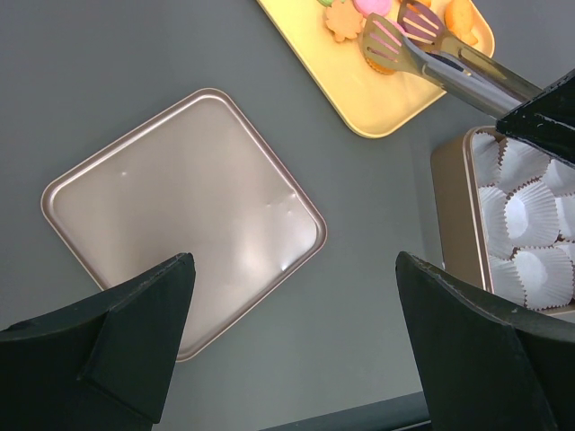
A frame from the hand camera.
<question>I'd like the distance from the camera to pixel [413, 290]. Report lengths in inches.</question>
<answer>5.0 inches</answer>
<question>I'd like the distance from the camera to pixel [212, 277]. Report lengths in inches.</question>
<answer>12.3 inches</answer>
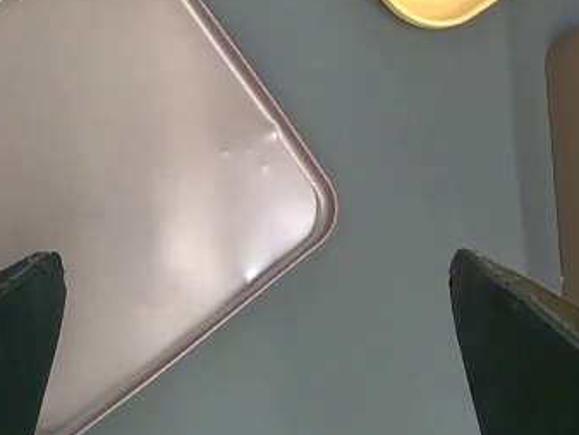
<question>I'd like the distance from the camera to pixel [103, 165]. Report lengths in inches.</question>
<answer>12.2 inches</answer>
<question>I'd like the distance from the camera to pixel [160, 169]. Report lengths in inches.</question>
<answer>12.4 inches</answer>
